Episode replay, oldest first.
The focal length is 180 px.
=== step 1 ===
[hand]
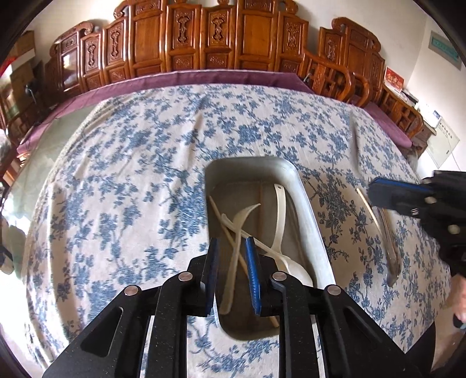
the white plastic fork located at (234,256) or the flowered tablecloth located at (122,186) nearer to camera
the white plastic fork
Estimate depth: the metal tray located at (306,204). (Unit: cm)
roughly 20.3 centimetres
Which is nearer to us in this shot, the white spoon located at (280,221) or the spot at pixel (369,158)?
the white spoon located at (280,221)
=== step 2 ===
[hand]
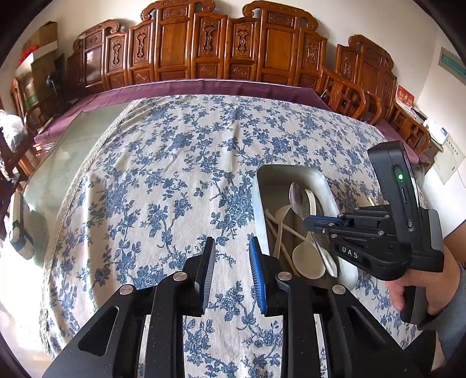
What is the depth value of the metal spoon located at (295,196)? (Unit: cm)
roughly 23.8 centimetres
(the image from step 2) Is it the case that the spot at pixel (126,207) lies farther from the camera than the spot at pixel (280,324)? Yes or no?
yes
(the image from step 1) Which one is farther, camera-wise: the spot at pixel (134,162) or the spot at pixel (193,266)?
the spot at pixel (134,162)
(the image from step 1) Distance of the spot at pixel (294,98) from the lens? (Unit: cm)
roughly 48.0 centimetres
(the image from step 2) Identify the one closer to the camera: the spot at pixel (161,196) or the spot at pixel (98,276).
the spot at pixel (98,276)
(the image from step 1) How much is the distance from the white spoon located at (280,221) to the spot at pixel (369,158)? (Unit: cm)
roughly 35.1 centimetres
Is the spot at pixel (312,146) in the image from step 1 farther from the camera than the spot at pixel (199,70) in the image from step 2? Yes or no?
no
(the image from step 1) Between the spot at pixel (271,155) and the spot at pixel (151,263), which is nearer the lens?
the spot at pixel (151,263)
